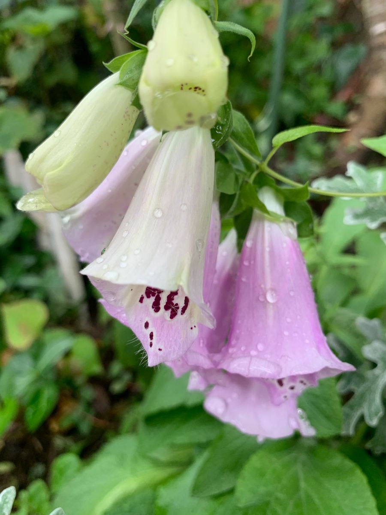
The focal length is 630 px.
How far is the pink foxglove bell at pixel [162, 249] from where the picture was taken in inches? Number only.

4.9

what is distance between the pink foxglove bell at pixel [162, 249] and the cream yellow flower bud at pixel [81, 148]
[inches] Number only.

1.0

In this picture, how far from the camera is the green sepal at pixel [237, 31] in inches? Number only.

4.9

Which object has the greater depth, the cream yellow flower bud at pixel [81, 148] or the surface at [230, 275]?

surface at [230, 275]

